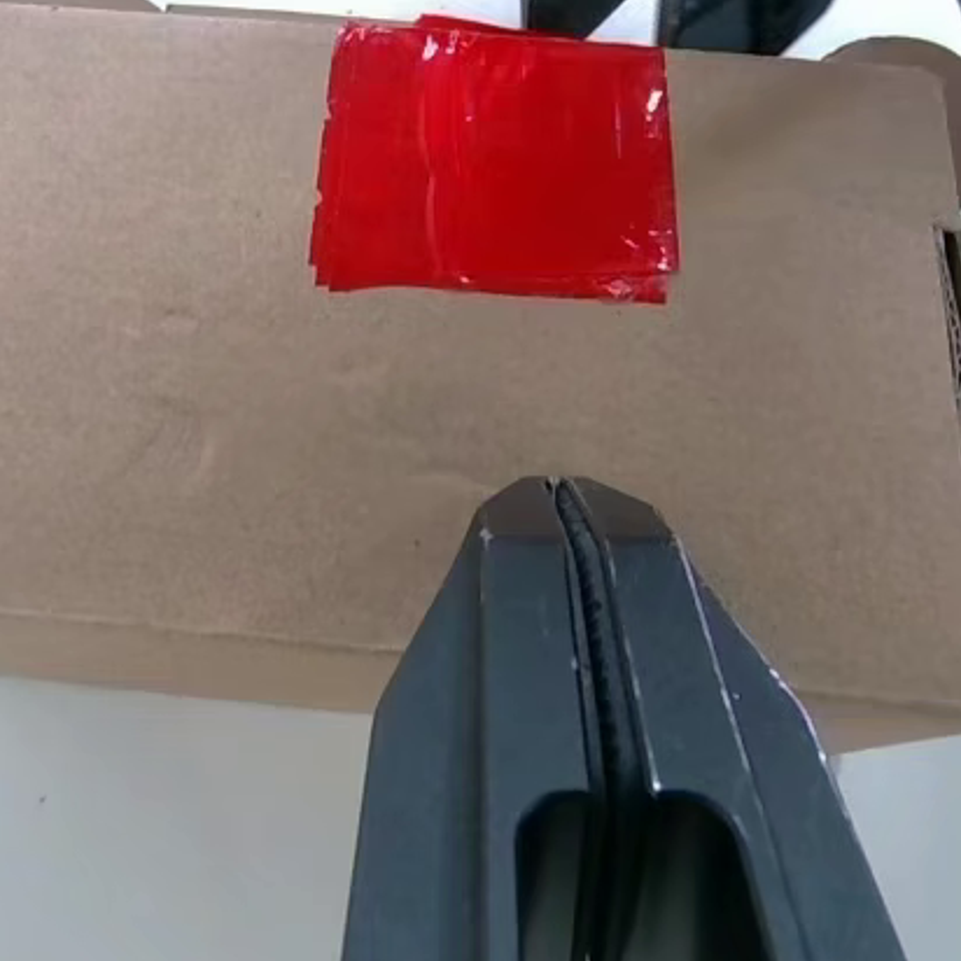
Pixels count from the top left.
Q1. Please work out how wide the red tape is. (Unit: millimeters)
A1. 46 mm

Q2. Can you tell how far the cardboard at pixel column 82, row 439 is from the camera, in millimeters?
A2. Maybe 102 mm.

